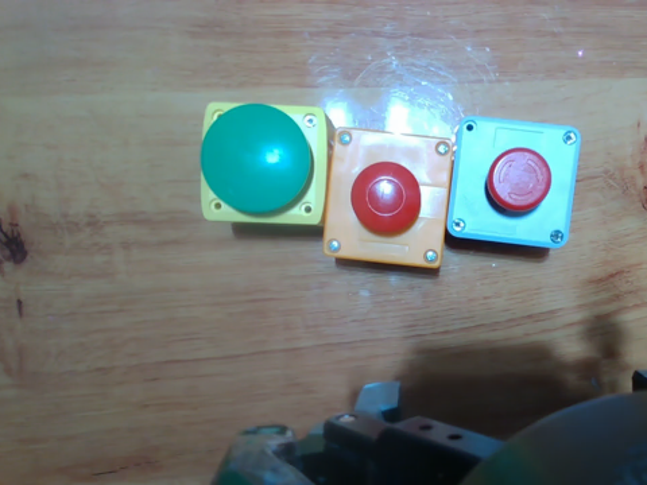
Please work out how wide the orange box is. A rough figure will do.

7 cm

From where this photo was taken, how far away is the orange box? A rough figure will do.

34 cm

